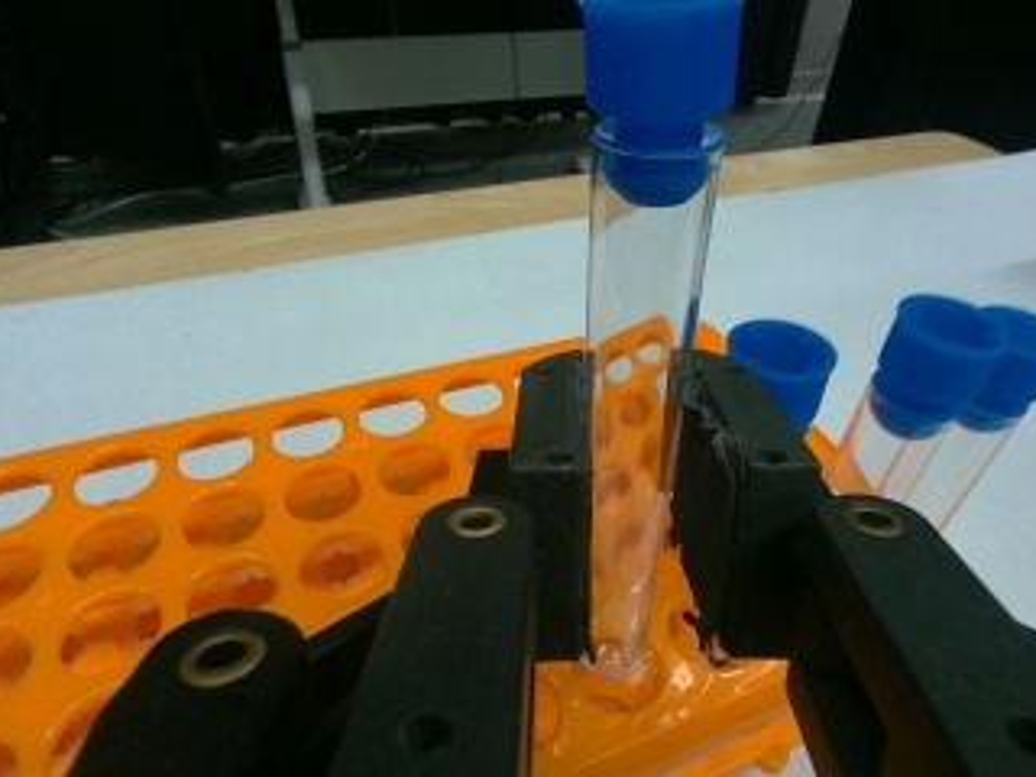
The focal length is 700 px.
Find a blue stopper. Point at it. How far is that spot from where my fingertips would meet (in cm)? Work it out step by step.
Where the fingertips would meet: at (631, 430), depth ≈ 11.2 cm
Blue stopper: at (946, 341), depth ≈ 10.9 cm
Ahead = object depth - fingertip depth = 10.9 - 11.2 = -0.3 cm
Right of the fingertips ≈ 4.9 cm
Down from the fingertips ≈ -1.4 cm
Total distance = √(ahead² + right² + down²) = √((-0.3)² + 4.9² + (-1.4)²) = 5.1 cm
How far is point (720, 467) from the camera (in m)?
0.077
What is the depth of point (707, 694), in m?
0.137
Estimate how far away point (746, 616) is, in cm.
8.0
